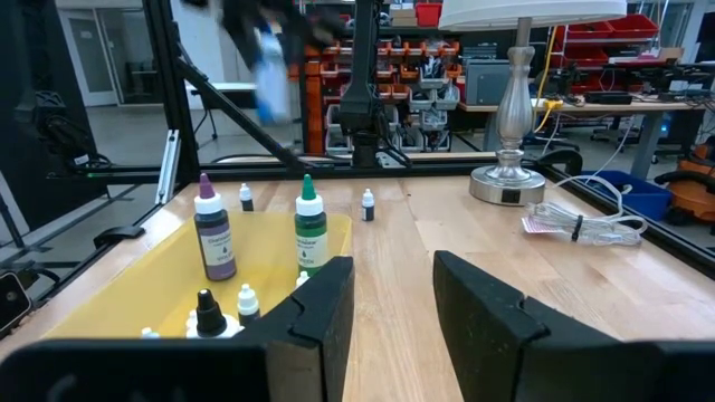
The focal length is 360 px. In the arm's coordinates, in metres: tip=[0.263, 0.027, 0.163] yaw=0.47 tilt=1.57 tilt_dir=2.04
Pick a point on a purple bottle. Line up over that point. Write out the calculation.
Purple bottle: at (215, 241)
Spot straight below the gripper: below the image
Error right in the image ≈ -0.168 m
Error up in the image ≈ 0.248 m
Image right, in the arm's axes = (cos(yaw), sin(yaw)) = (cos(0.47), sin(0.47)) = (0.892, 0.453)
Image up, in the arm's axes = (-sin(yaw), cos(yaw)) = (-0.453, 0.892)
Move = error right × image right + error up × image up = -0.168 × (0.892, 0.453) + 0.248 × (-0.453, 0.892) = (-0.262, 0.145) m
New position = tip + move = (0.263, 0.027) + (-0.262, 0.145) = (0.001, 0.172) m
Distance to move = √((-0.262)² + 0.145²) = 0.299 m
Already lined up (within 0.02 m)? 0.299 ≥ 0.02, so no
